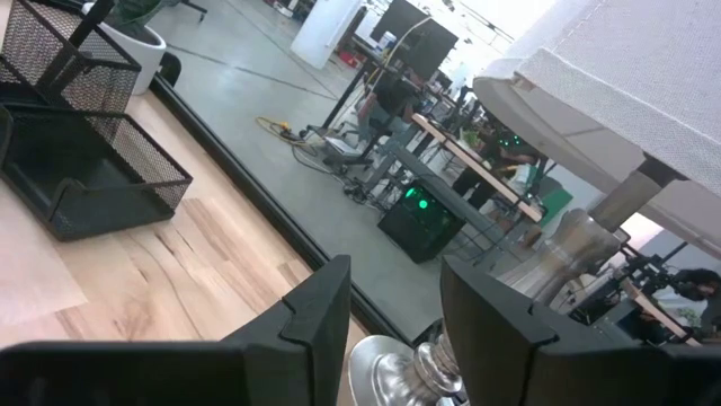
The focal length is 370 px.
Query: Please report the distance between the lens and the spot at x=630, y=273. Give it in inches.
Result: Around 122.7 inches.
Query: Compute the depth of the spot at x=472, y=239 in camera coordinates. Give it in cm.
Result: Around 320.4 centimeters.
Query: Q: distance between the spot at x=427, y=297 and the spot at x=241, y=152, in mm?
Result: About 1632 millimeters.
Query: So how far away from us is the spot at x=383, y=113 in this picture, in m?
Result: The spot at x=383, y=113 sits about 3.382 meters away.
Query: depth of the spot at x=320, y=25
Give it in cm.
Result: 455.2 centimeters or so.
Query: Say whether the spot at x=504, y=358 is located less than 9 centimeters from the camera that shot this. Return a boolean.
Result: true
